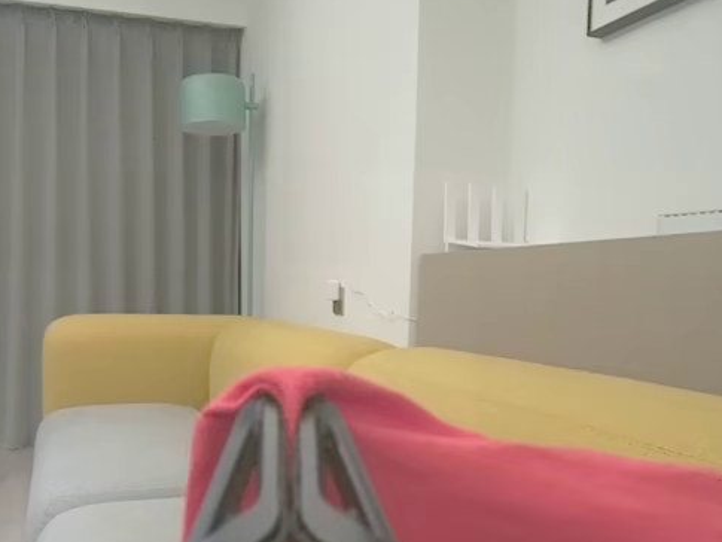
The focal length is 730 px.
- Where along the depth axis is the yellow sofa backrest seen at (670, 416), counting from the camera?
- It's 0.80 meters away.
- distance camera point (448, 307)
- It's 1.74 meters away.
